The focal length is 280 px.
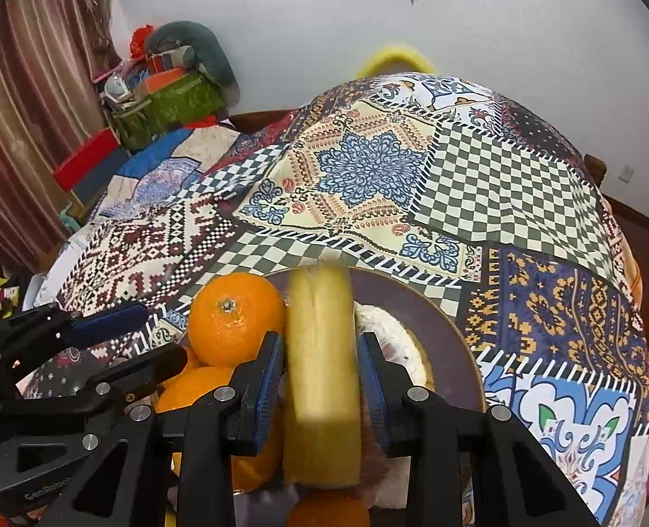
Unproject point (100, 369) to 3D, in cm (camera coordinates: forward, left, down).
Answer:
(16.6, 18.5, 8.6)

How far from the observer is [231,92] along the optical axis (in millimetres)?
1345

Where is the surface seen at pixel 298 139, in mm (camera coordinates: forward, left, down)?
(313, 30, -148)

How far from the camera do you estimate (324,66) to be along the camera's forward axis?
1.09 m

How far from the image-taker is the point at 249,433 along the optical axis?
2.49 inches

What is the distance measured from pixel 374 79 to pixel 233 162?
27.6cm

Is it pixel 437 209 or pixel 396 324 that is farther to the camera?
pixel 437 209

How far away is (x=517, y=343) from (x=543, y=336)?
0.02 m

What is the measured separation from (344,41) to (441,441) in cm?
136.3

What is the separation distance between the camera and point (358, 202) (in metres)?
0.27

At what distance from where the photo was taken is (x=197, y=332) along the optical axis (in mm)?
143

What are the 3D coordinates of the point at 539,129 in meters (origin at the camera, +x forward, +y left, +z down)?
(0.309, -0.340, -0.214)

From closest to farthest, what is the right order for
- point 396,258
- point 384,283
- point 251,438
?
point 251,438 → point 384,283 → point 396,258

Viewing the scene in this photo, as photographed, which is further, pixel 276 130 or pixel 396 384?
pixel 276 130

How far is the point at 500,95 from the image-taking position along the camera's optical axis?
0.36 meters

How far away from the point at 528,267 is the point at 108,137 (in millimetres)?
1202

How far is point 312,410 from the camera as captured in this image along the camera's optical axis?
0.10m

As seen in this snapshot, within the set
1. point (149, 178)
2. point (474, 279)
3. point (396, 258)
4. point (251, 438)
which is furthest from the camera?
point (149, 178)

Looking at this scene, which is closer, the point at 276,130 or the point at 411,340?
the point at 411,340

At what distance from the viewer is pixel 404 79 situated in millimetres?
366

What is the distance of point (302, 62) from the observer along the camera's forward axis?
3.616ft

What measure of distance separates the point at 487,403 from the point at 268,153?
0.38 metres

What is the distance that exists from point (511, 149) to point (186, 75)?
4.950 feet
